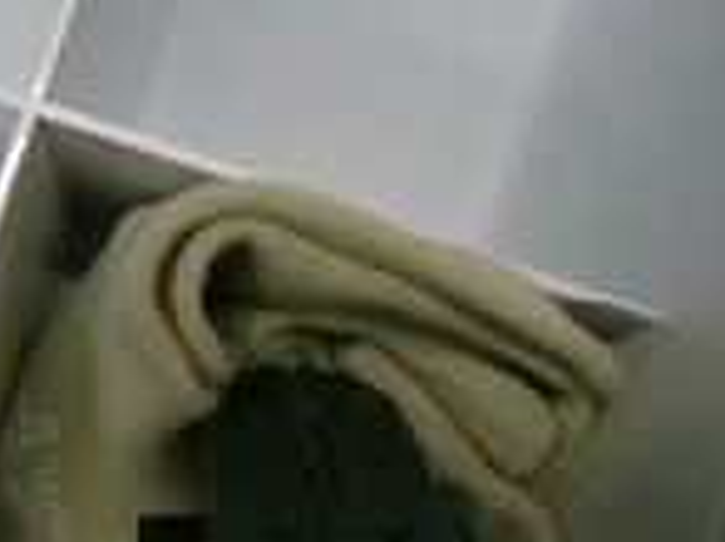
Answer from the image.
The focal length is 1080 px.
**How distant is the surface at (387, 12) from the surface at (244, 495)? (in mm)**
Roughly 93 mm.

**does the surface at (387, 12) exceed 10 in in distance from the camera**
no

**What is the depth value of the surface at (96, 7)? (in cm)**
Approximately 11.0 cm.

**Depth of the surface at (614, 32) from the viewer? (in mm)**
The camera is 156 mm from the surface at (614, 32).

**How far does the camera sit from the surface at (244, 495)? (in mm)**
83 mm or so.

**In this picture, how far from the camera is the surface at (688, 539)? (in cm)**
7.2 cm or so.

